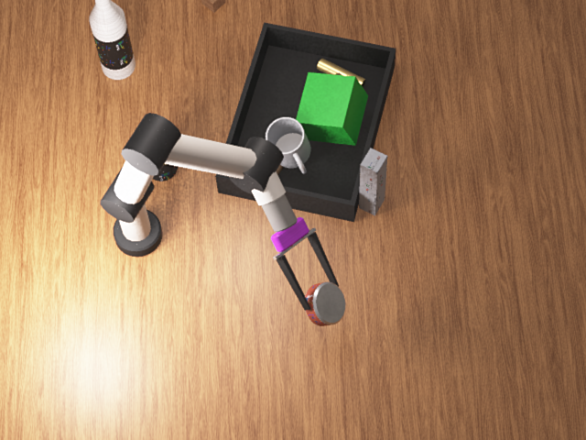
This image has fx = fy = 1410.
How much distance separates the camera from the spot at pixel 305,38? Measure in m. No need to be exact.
About 3.1 metres.
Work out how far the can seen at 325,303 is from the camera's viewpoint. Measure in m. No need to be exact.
About 2.8 metres.
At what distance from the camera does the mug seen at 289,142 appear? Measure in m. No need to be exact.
About 3.0 metres.
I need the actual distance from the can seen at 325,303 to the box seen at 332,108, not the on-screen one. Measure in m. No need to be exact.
About 0.4 metres.
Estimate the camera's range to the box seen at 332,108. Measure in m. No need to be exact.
About 3.0 metres.
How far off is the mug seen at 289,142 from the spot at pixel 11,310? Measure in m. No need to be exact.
About 0.7 metres.
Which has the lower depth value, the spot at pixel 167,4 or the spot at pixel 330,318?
The spot at pixel 330,318.
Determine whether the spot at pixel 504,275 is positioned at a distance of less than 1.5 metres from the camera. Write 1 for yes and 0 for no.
0
